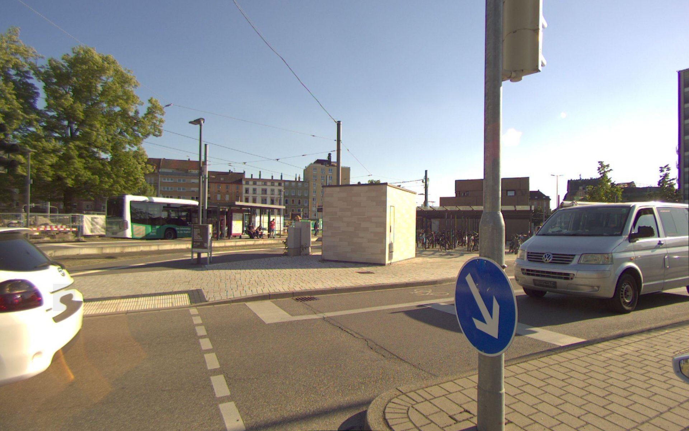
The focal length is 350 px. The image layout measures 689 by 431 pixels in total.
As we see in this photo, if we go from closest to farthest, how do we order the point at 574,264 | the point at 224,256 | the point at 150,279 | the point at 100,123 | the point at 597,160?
the point at 574,264 → the point at 150,279 → the point at 224,256 → the point at 597,160 → the point at 100,123

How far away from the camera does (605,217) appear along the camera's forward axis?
880 cm

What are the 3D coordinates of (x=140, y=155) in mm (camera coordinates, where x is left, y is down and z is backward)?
(28027, -8124, -47857)

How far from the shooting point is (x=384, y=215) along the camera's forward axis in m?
12.8

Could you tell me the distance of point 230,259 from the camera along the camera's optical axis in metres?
12.1

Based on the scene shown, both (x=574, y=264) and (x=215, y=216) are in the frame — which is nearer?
(x=574, y=264)

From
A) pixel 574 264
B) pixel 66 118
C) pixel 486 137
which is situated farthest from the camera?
pixel 66 118

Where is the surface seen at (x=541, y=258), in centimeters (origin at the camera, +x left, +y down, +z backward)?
(-381, 77, -693)

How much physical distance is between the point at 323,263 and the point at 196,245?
423 cm

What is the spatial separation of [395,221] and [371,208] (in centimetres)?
144

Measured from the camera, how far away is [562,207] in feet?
26.1

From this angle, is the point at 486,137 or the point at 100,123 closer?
the point at 486,137

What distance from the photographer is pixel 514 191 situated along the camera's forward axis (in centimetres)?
4510

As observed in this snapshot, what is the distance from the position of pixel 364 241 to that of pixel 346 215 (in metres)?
1.20

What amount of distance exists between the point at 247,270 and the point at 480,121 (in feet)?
27.8

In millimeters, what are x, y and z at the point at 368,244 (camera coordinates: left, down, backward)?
(-772, 931, -13015)

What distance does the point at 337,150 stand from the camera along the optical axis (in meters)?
20.1

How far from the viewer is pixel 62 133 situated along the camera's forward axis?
3774 cm

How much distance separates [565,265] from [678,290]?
3.65m

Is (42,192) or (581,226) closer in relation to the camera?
(581,226)

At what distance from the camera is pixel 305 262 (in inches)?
480

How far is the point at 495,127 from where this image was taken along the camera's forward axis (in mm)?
2195

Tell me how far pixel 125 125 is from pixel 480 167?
48.3 m
